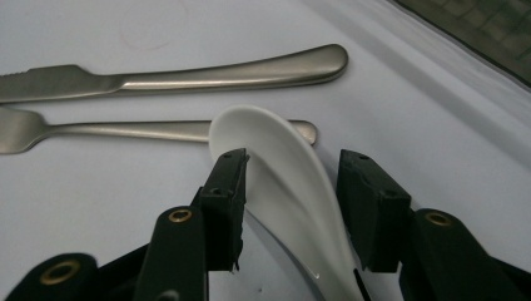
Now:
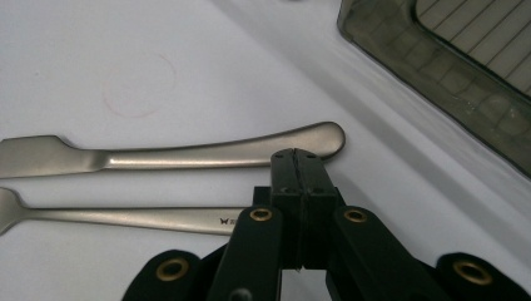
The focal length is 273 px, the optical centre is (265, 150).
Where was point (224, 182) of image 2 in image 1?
[232, 100]
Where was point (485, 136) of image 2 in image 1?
[486, 50]
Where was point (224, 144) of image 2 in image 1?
[232, 68]
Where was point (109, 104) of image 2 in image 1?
[125, 38]
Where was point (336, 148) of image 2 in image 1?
[338, 67]
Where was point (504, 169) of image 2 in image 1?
[505, 84]
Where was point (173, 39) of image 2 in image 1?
out of view
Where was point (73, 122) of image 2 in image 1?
[92, 54]
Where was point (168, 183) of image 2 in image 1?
[179, 103]
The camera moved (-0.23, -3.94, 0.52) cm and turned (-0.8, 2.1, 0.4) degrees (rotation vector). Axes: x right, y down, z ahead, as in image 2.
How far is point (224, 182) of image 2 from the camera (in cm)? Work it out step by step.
In image 1: (232, 100)
Lens distortion: small
Without the rotation = (232, 100) rotated by (0.8, -2.1, -0.4) degrees = (221, 96)
Parallax in y = 96 - 182 = -86 px
Pixels from centre = 96 - 150 = -54 px
Depth = (focal length · move down - pixels from centre · move ahead) / parallax = (273 · (-3.94) - (-54) · 0.52) / (-86) = (-1075.62 - (-28.08)) / (-86) = -1047.54 / (-86) = 12.2 cm
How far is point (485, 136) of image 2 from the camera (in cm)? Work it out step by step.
In image 1: (486, 50)
Lens distortion: small
Without the rotation = (486, 50) rotated by (0.8, -2.1, -0.4) degrees = (470, 47)
Parallax in y = 47 - 136 = -89 px
Pixels from centre = 47 - 150 = -103 px
Depth = (focal length · move down - pixels from centre · move ahead) / parallax = (273 · (-3.94) - (-103) · 0.52) / (-89) = (-1075.62 - (-53.56)) / (-89) = -1022.06 / (-89) = 11.5 cm
